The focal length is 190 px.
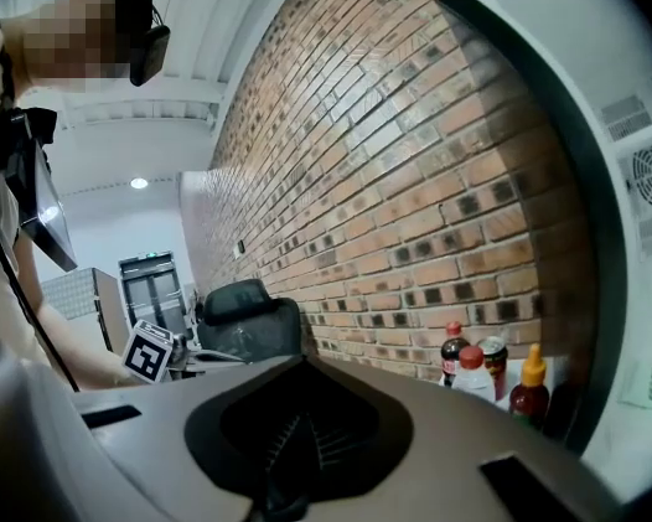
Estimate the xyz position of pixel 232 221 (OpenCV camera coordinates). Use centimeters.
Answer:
(-71.9, -31.1, 132.0)

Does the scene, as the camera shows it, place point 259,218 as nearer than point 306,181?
No

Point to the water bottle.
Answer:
[472, 376]

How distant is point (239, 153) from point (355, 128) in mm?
890

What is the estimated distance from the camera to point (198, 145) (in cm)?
131.8

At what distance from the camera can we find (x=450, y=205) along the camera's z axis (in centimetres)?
36.5

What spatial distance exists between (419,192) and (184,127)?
6.719 feet

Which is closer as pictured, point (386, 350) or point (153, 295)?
point (386, 350)

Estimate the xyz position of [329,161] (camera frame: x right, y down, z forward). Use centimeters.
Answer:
(1.5, -32.2, 56.9)

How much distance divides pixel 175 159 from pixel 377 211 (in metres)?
1.918

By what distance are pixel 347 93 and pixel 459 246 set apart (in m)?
0.522

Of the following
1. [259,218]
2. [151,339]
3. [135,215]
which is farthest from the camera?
[135,215]

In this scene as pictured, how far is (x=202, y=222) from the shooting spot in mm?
2225

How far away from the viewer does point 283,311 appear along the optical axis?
0.790 m

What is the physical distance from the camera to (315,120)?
0.564 meters

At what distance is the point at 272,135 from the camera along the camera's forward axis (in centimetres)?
75.1

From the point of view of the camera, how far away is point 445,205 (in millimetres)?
373

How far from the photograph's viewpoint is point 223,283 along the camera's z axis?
74.95 inches
